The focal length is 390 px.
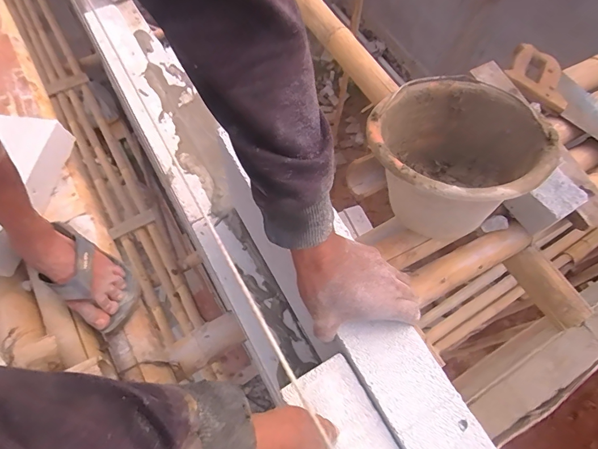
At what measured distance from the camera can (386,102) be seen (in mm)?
600

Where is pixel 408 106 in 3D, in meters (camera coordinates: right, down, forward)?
(0.189, -0.202, 0.668)

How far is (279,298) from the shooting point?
0.610 meters

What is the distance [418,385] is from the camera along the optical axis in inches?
14.66

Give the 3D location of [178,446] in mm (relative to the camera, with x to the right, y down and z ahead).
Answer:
(-68, 125, 219)

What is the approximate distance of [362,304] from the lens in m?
0.356

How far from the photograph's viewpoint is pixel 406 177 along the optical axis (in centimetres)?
50.6

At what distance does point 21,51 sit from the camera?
0.972m

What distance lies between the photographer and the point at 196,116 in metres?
0.771

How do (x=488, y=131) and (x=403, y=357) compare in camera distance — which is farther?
(x=488, y=131)

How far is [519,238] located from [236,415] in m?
0.574

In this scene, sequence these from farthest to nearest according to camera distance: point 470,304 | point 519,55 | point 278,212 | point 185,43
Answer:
point 470,304 > point 519,55 > point 278,212 > point 185,43

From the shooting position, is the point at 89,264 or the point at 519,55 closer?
the point at 89,264

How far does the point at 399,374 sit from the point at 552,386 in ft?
3.470

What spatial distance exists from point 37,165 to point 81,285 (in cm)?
29.2

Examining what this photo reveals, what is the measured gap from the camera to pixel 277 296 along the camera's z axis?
2.004 ft

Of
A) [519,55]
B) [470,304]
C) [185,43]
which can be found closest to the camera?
[185,43]

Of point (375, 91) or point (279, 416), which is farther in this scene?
point (375, 91)

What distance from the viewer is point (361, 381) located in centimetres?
38.1

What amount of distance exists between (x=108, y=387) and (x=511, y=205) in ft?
2.131

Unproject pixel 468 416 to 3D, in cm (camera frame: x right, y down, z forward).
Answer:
(15.9, 17.9, 36.4)

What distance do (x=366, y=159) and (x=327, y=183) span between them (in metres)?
0.396

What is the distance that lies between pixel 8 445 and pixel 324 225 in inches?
9.66
